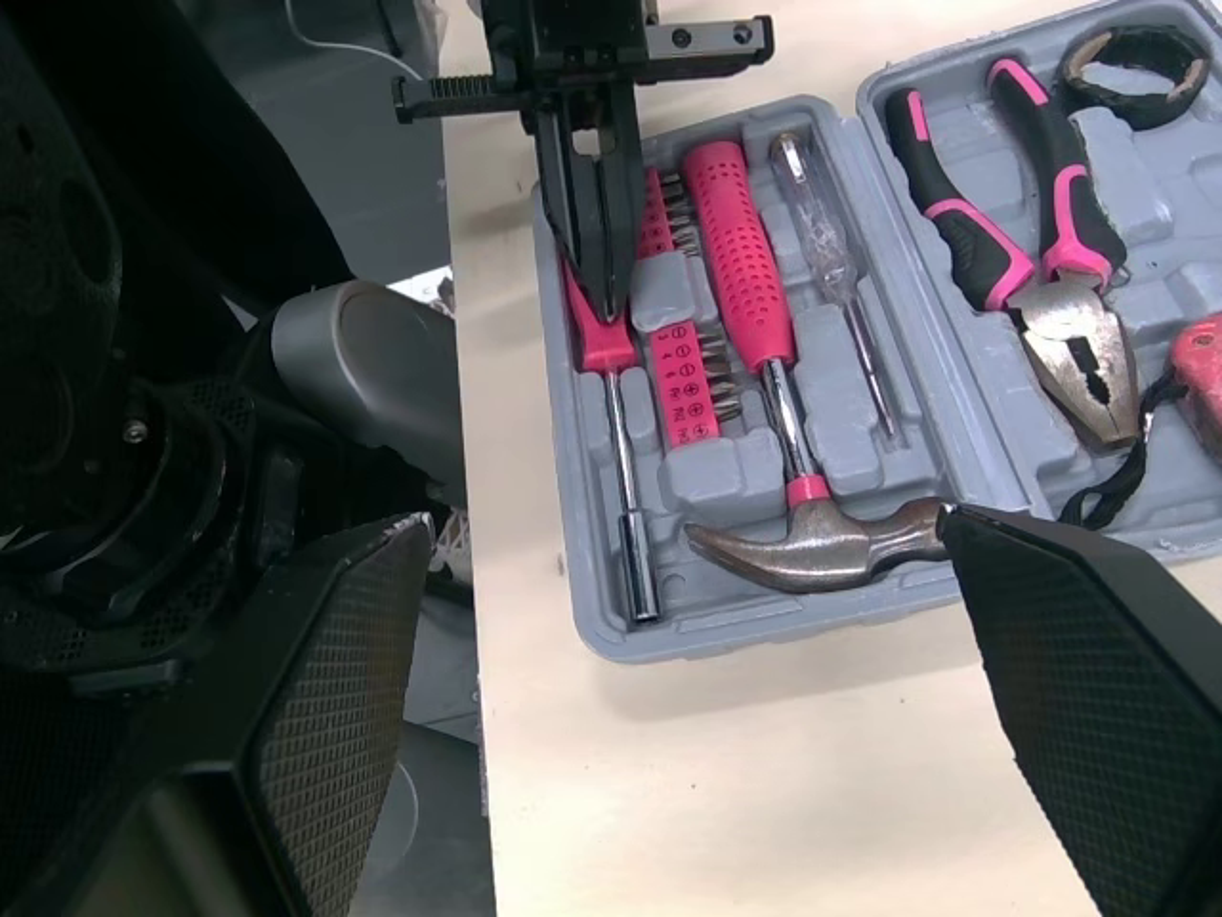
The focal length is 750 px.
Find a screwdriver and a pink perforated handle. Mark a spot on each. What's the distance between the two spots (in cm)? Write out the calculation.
Screwdriver: at (821, 230), depth ≈ 25.5 cm
Pink perforated handle: at (749, 287), depth ≈ 24.8 cm
Gap across the image ≈ 3.4 cm
Depth gap = 25.5 − 24.8 = 0.7 cm
Straight-line distance = √(gap across the image² + depth gap²) = √(3.4² + 0.7²) = 3.5 cm
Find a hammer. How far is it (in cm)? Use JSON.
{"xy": [829, 553], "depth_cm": 20.5}
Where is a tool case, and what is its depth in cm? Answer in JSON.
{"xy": [986, 438], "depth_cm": 21.2}
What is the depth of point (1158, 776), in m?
0.06
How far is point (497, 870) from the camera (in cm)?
19.9
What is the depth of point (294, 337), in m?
0.38
